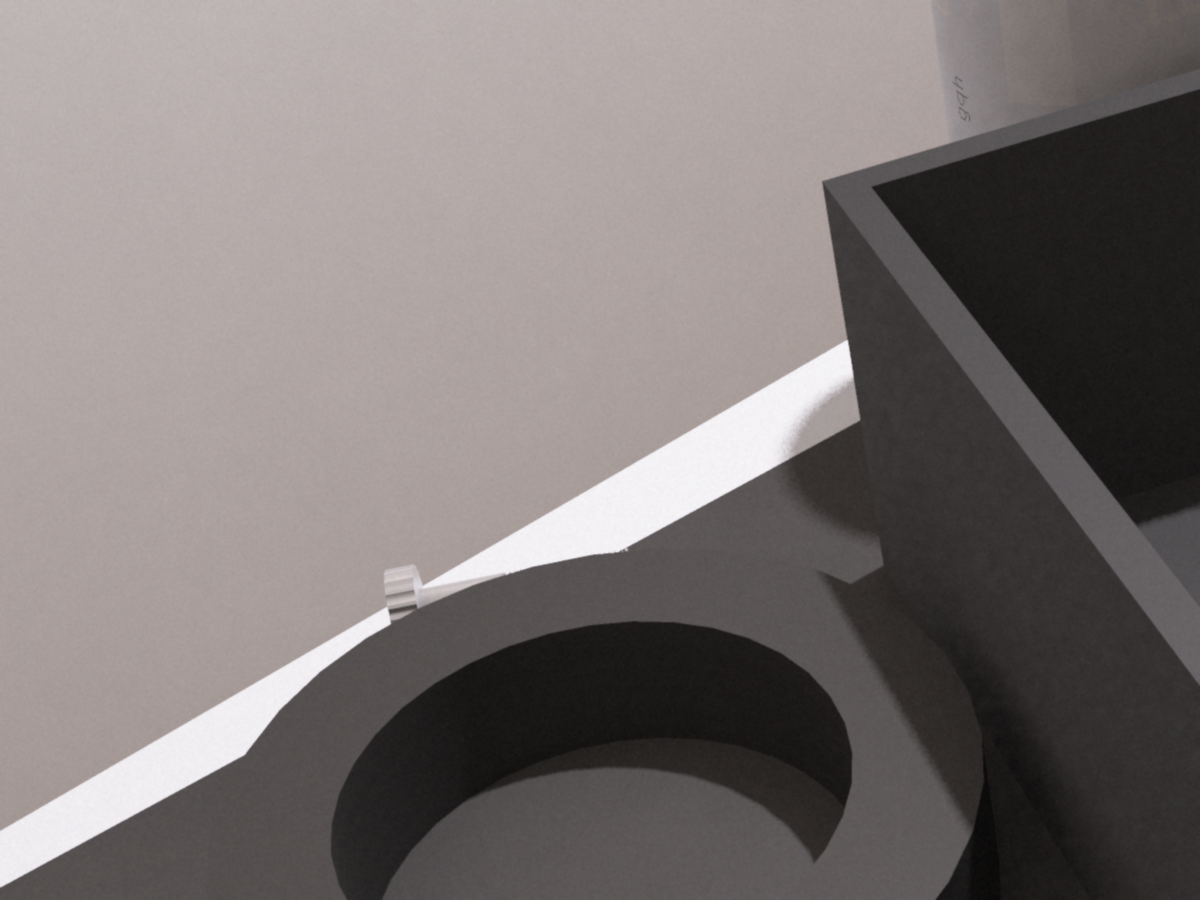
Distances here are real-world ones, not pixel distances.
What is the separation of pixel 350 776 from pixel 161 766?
6.1cm

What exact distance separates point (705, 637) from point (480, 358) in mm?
517

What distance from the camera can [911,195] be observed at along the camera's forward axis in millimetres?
406

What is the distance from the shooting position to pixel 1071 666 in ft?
1.14

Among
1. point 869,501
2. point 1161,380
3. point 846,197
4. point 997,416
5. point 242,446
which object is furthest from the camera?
point 242,446

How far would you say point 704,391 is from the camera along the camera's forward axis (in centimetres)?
98.6

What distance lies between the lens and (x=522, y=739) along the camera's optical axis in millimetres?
420

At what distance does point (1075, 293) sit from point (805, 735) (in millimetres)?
84

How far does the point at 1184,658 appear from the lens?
0.988 ft

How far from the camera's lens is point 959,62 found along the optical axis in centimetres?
43.8

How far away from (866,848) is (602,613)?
0.07m

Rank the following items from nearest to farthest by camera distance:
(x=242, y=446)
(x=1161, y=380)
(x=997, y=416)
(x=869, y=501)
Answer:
1. (x=997, y=416)
2. (x=1161, y=380)
3. (x=869, y=501)
4. (x=242, y=446)

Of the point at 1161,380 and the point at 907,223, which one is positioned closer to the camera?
the point at 907,223

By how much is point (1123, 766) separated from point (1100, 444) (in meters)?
0.11

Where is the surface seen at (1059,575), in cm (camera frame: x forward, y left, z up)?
(34.1, -5.9, -1.6)

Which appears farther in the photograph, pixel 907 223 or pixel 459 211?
pixel 459 211

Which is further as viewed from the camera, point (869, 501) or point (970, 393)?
point (869, 501)

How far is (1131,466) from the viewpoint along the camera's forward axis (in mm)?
444

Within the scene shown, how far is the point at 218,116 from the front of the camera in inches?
32.30

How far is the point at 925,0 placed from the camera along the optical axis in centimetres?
97.8

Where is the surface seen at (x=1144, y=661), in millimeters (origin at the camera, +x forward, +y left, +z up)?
(315, -65, -25)

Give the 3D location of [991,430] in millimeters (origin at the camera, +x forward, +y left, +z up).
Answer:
(353, -52, 3)

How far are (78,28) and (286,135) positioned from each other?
0.08 meters
